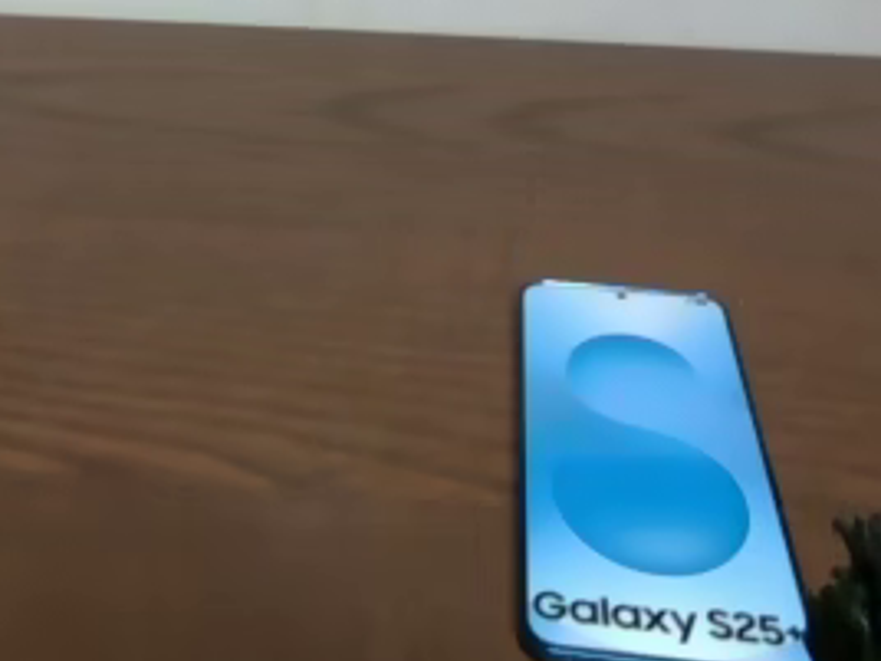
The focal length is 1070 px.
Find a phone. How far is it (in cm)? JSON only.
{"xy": [662, 593], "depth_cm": 27.9}
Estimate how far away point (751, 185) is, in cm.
47.6
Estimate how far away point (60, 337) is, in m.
0.376
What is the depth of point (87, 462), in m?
0.325
